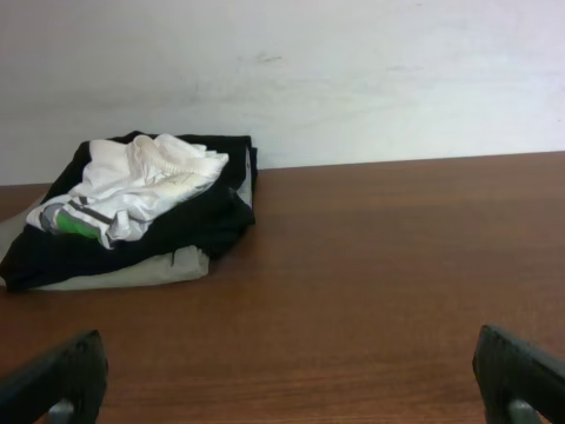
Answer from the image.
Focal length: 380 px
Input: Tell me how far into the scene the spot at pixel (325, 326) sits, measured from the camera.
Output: 12.9 inches
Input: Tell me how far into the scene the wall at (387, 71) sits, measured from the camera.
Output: 21.8 inches
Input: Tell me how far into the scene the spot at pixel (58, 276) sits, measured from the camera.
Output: 15.1 inches
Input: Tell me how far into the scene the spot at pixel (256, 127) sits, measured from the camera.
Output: 23.7 inches
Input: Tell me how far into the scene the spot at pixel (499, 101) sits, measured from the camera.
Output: 22.4 inches
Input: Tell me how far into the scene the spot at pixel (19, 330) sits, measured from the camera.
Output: 13.9 inches
